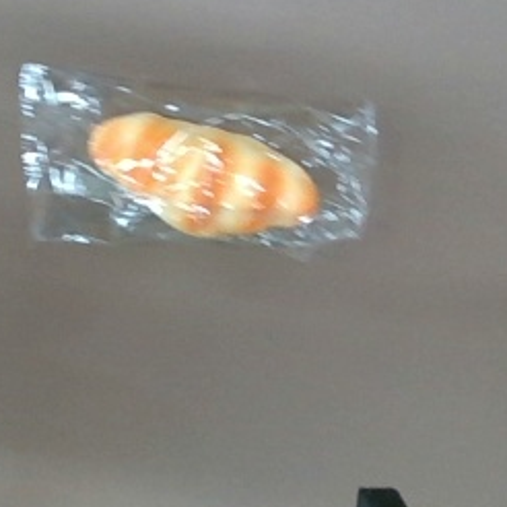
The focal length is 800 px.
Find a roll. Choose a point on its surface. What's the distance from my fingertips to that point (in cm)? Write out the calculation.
Where the fingertips would meet: at (115, 459), depth ≈ 16.3 cm
Roll: at (200, 174), depth ≈ 43.3 cm
Ahead = object depth − fingertip depth = 43.3 − 16.3 = 27.0 cm
Right of the fingertips ≈ 2.6 cm
Down from the fingertips ≈ -6.8 cm
Total distance = √(ahead² + right² + down²) = √(27.0² + 2.6² + (-6.8)²) = 28.0 cm
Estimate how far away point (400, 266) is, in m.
0.486
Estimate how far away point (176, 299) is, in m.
0.500
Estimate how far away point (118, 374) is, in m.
0.521
